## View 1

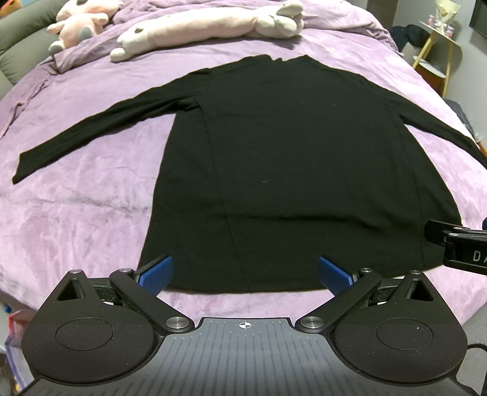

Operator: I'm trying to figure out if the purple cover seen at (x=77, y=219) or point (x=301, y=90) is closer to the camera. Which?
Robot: The purple cover seen at (x=77, y=219)
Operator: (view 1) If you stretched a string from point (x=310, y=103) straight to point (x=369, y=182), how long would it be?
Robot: Approx. 19.4cm
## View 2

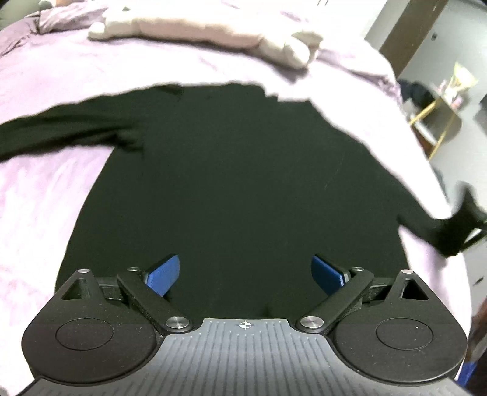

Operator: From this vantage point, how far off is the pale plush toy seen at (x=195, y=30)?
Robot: Approx. 46.5cm
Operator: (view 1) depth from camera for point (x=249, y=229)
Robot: Approx. 25.3cm
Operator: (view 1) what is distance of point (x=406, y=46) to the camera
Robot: Approx. 142.2cm
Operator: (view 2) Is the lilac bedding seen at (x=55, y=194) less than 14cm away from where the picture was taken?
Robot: No
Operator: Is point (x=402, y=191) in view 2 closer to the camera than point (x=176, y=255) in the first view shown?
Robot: No
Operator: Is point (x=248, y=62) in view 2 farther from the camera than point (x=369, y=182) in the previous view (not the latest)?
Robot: Yes
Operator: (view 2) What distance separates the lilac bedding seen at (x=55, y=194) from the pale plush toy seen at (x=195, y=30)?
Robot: Approx. 52.4cm
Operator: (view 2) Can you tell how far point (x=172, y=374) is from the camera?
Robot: Approx. 4.1cm
